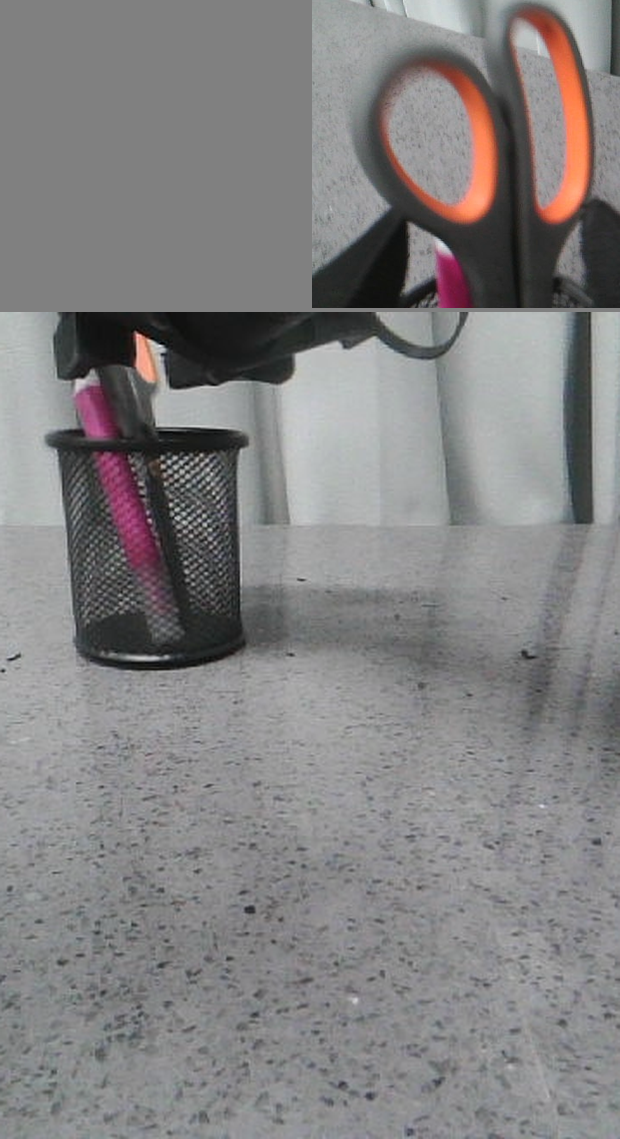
<question>The distance from the gripper fingertips to the pen at (454, 292) is what? (Unit: mm) Tell me briefly.</question>
<answer>My estimate: 20mm.</answer>
